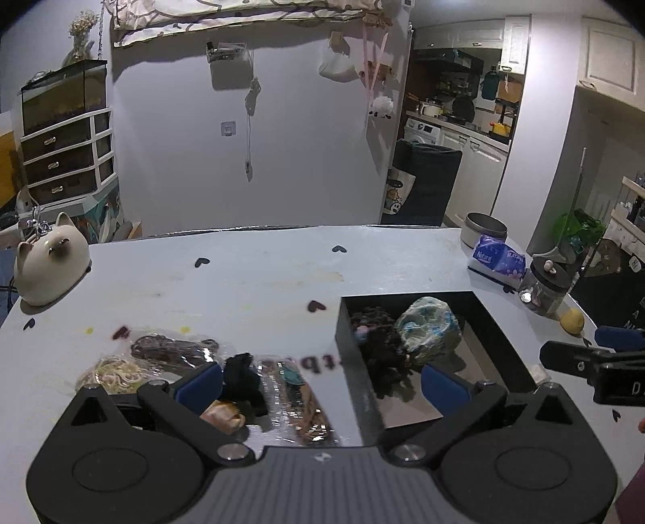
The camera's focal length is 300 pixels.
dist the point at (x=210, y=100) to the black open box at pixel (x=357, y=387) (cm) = 108.0
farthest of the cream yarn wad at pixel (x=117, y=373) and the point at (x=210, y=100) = point at (x=210, y=100)
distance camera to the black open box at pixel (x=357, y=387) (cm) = 29.9
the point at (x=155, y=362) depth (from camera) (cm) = 32.4
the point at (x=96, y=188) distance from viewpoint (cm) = 76.9
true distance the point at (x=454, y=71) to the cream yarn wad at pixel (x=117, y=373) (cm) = 362.7
